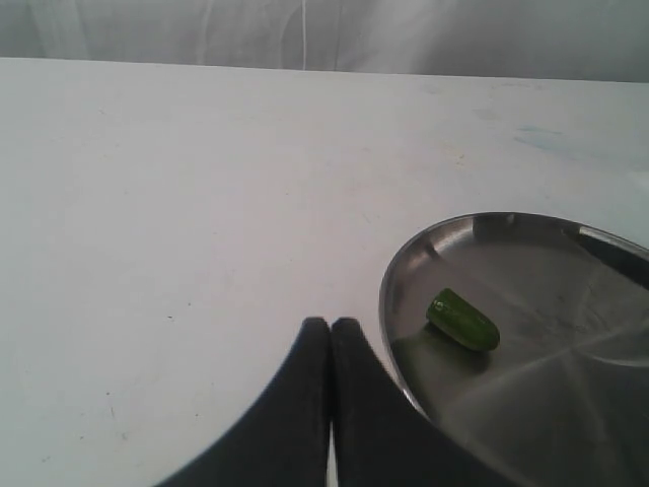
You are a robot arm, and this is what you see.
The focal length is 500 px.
Side to side, the width of the vegetable at x=462, y=320 is about 2.4 centimeters.
The photo places the vegetable at x=462, y=320 at a depth of 31.3 centimeters.
